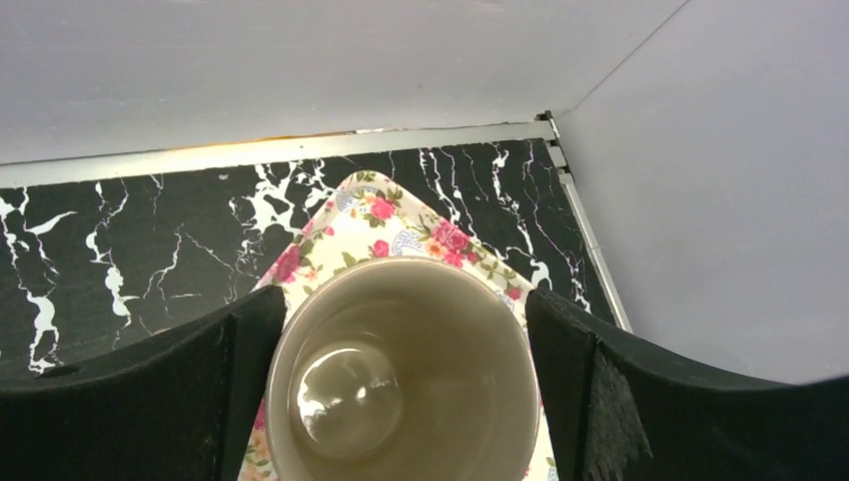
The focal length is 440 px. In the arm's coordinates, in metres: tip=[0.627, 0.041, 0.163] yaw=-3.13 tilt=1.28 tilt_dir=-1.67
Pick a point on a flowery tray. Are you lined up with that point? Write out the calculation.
Flowery tray: pixel (372, 222)
Spot straight below the gripper: (333, 354)
Error right in the image ≈ 0.021 m
Error up in the image ≈ 0.092 m
Image right, in the arm's axes = (cos(yaw), sin(yaw)) = (cos(-3.13), sin(-3.13)) = (-1.000, -0.012)
Image up, in the arm's axes = (-sin(yaw), cos(yaw)) = (0.012, -1.000)
Move = error right × image right + error up × image up = 0.021 × (-1.000, -0.012) + 0.092 × (0.012, -1.000) = (-0.020, -0.092) m
New position = tip + move = (0.627, 0.041) + (-0.020, -0.092) = (0.607, -0.051) m
Length of the move = √((-0.020)² + (-0.092)²) = 0.094 m
Lined up (within 0.02 m)? 0.094 ≥ 0.02, so no
